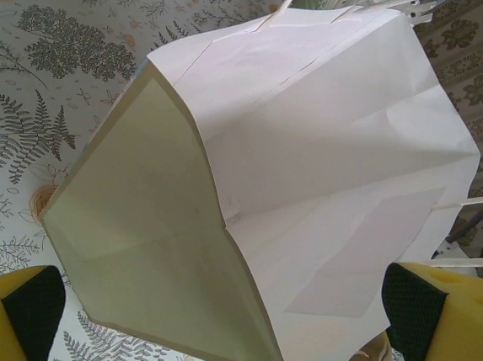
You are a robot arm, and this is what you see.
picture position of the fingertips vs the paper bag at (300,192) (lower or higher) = lower
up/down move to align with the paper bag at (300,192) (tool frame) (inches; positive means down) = 4.1
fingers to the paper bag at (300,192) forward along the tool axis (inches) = 8.6
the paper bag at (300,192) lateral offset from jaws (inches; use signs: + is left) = -3.3
